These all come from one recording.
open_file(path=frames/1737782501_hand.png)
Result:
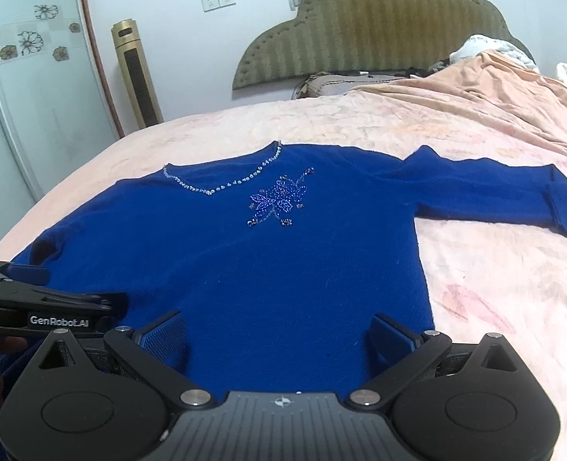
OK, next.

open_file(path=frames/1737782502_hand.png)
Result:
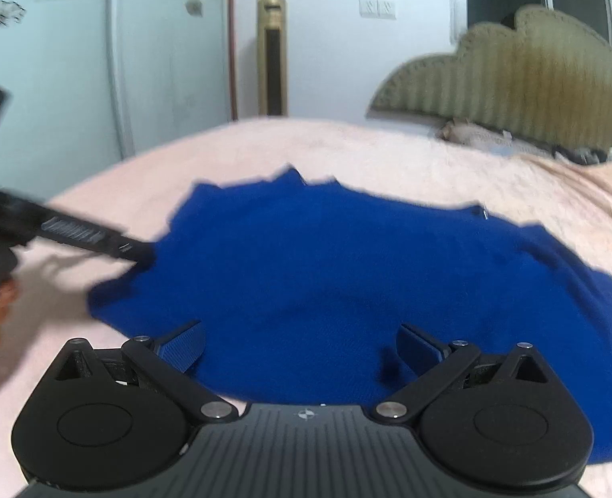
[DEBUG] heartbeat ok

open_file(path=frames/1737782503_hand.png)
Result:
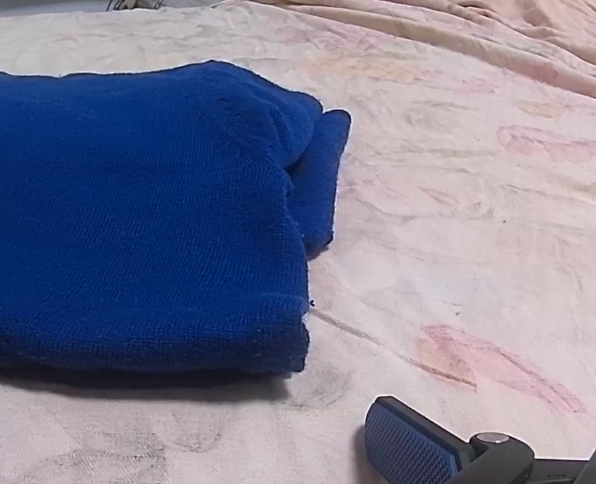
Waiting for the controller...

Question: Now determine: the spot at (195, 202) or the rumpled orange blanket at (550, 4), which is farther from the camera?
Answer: the rumpled orange blanket at (550, 4)

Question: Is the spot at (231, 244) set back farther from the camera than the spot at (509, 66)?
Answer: nope

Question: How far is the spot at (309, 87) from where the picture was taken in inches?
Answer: 17.7 in

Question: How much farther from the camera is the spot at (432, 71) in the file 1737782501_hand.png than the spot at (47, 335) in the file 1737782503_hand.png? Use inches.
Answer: 32.7 in

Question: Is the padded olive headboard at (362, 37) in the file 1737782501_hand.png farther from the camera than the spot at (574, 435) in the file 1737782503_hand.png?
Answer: yep

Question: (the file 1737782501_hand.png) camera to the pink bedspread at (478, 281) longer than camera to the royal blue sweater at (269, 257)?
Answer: nope

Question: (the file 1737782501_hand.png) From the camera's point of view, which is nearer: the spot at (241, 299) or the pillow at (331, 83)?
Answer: the spot at (241, 299)

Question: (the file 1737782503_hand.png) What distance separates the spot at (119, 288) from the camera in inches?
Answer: 6.3 in

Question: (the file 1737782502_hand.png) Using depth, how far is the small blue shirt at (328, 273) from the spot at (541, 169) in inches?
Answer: 26.8 in

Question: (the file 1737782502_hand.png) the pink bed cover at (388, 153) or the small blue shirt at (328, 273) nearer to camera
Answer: the small blue shirt

